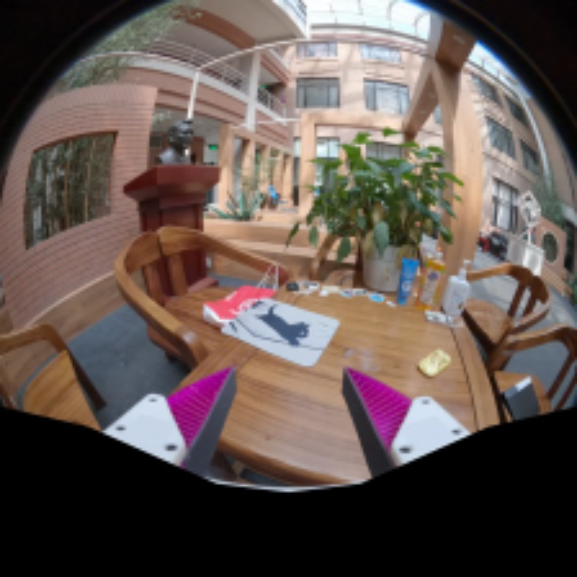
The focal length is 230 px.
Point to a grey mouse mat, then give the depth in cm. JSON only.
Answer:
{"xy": [305, 341], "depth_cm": 52.8}

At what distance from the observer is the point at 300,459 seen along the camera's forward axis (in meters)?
0.258

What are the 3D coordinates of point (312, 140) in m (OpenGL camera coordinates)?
(0.526, 3.216, -4.140)

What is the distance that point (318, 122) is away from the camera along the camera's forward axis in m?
3.908

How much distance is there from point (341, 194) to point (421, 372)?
1.151m

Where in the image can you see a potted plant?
(382, 202)

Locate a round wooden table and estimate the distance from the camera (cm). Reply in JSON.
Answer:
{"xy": [289, 392], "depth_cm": 38.5}

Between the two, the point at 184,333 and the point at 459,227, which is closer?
the point at 184,333

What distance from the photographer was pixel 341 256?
43.50 inches

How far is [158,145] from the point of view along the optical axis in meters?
3.978

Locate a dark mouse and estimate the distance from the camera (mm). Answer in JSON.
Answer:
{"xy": [282, 325], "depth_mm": 583}

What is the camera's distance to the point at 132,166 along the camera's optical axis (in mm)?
1427

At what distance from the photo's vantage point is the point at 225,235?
2602 mm

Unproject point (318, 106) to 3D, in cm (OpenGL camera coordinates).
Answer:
(95.4, 589.4, -550.0)

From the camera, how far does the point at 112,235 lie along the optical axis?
145.3 centimetres

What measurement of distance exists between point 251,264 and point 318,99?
7509 mm

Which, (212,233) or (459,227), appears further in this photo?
(212,233)

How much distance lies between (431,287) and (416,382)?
0.380m

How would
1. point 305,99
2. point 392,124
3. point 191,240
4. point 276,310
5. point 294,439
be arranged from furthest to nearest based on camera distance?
point 305,99 → point 392,124 → point 191,240 → point 276,310 → point 294,439

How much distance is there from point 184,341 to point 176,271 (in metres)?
0.638

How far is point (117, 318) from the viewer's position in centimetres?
146.5
